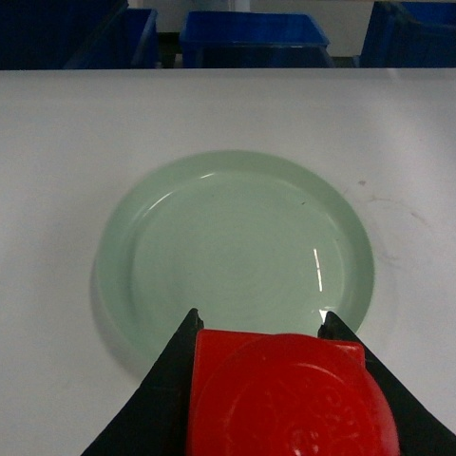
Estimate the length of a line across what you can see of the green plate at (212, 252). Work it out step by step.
Real size ≈ 18.5 cm
Endpoints: (96, 271), (362, 228)
Size in pixels = √((362 - 96)² + (271 - 228)²) = 269 px
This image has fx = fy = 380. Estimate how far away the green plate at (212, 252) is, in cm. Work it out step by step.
Depth = focal length · real size / size in pixels = 380 · 18.5 / 269 = 26.1 cm
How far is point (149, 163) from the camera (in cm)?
32.6
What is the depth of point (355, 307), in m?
0.246
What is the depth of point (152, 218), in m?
0.287
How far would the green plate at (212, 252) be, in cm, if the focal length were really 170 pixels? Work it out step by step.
Depth = focal length · real size / size in pixels = 170 · 18.5 / 269 = 11.7 cm
